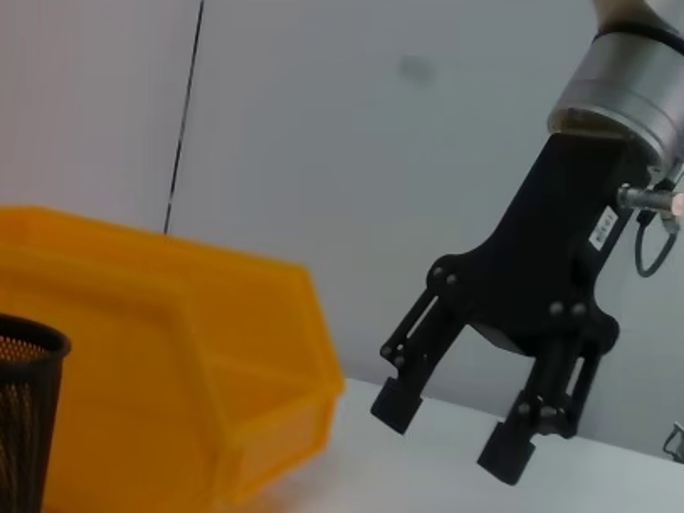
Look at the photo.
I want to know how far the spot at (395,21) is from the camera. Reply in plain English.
Along the camera's viewing axis, the spot at (395,21) is 84.1 cm out.
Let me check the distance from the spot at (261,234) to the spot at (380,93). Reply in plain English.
The straight-line distance between the spot at (261,234) and the spot at (380,93) is 15.9 cm.
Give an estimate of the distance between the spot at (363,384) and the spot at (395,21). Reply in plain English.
The distance of the spot at (363,384) from the spot at (395,21) is about 30.0 cm.
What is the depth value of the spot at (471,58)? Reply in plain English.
The distance between the lens and the spot at (471,58) is 82.9 cm.
